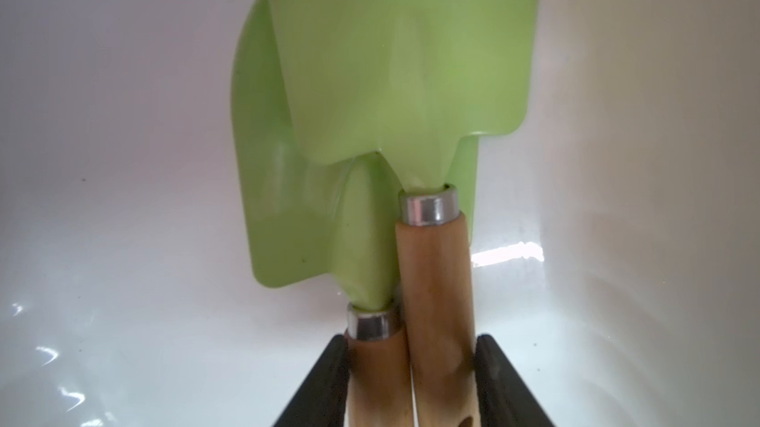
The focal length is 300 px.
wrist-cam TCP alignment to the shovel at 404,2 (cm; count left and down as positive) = (+0.1, -9.2)
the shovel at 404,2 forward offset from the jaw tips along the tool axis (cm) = 2.0
